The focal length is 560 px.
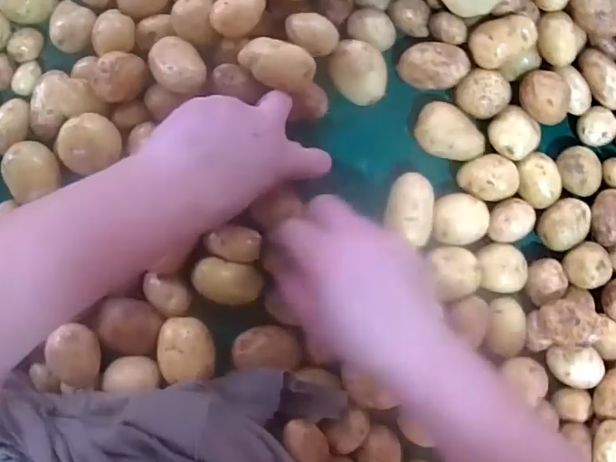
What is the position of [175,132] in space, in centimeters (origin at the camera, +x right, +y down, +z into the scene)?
(-7.2, -5.6, 30.0)

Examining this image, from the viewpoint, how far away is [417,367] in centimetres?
29.2

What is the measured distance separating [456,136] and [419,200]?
6.0cm

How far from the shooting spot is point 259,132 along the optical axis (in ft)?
1.120

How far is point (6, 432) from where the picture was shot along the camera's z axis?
1.138 feet

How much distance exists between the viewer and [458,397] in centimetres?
28.2

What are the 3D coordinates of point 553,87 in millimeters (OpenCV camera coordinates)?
(185, -118, 389)

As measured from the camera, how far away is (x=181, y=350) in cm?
37.9

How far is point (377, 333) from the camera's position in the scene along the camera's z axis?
304mm

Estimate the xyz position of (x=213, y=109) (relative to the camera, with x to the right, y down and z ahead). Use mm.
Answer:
(-55, -74, 326)

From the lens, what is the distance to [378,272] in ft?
1.025

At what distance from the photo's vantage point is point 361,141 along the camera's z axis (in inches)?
16.81

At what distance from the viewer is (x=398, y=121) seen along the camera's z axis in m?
0.426
